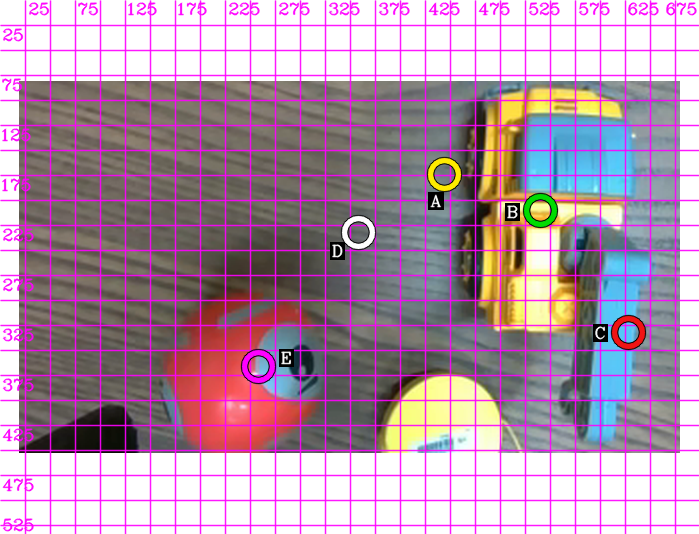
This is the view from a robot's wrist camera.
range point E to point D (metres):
0.079
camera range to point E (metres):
0.229
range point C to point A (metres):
0.112
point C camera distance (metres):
0.198
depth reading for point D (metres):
0.282
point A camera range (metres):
0.279
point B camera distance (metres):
0.217
